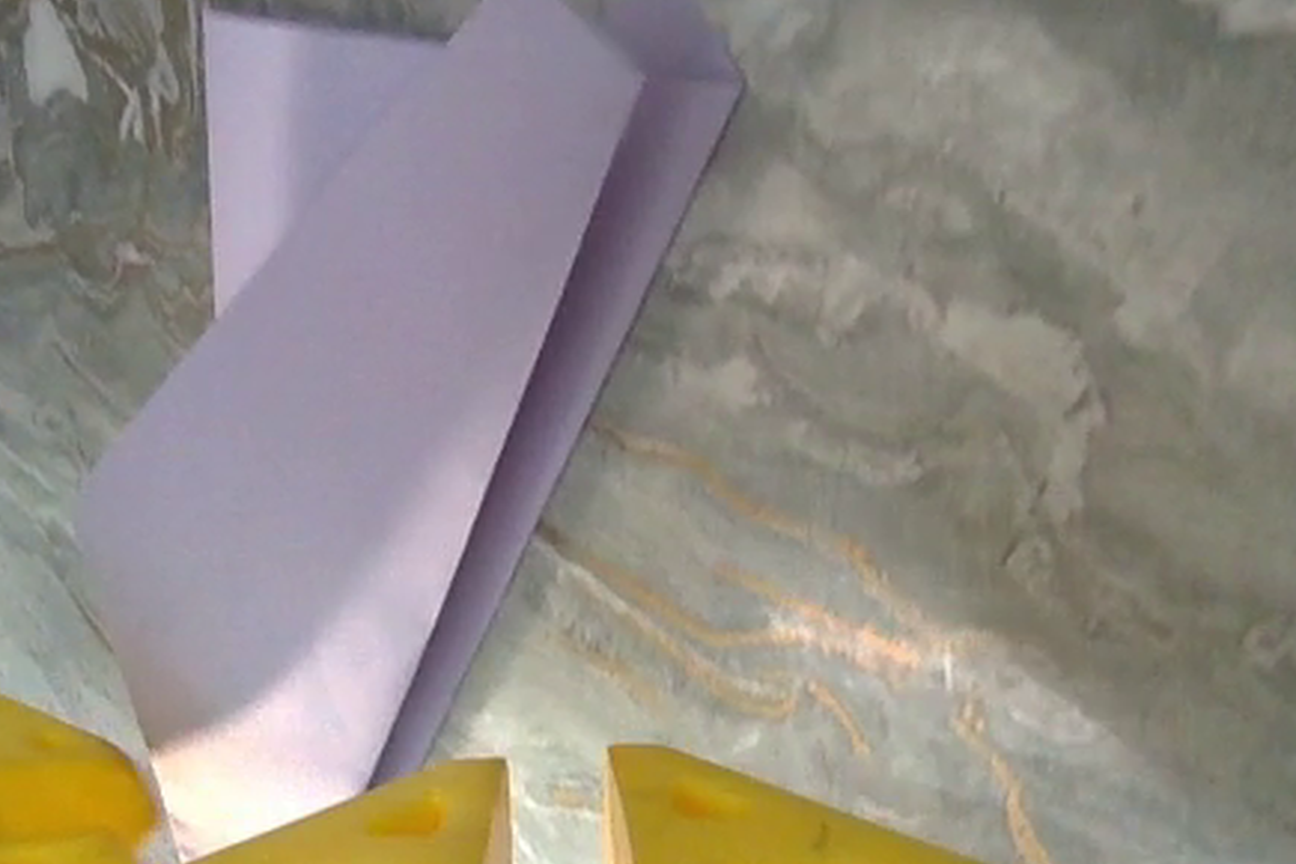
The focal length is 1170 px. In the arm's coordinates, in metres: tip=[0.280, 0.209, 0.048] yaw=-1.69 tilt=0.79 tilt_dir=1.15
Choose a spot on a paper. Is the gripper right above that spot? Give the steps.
Paper: pixel (445, 218)
Spot straight below the gripper: (790, 659)
Offset right in the picture ≈ -0.046 m
Offset up in the picture ≈ 0.042 m
Picture right, in the arm's axes = (cos(yaw), sin(yaw)) = (cos(-1.69), sin(-1.69)) = (-0.119, -0.993)
Picture up, in the arm's axes = (-sin(yaw), cos(yaw)) = (0.993, -0.119)
Move = offset right × picture right + offset up × picture up = -0.046 × (-0.119, -0.993) + 0.042 × (0.993, -0.119) = (0.047, 0.041) m
New position = tip + move = (0.280, 0.209) + (0.047, 0.041) = (0.327, 0.250) m
Distance to move = √(0.047² + 0.041²) = 0.062 m
Lined up (within 0.02 m)? 0.062 ≥ 0.02, so no
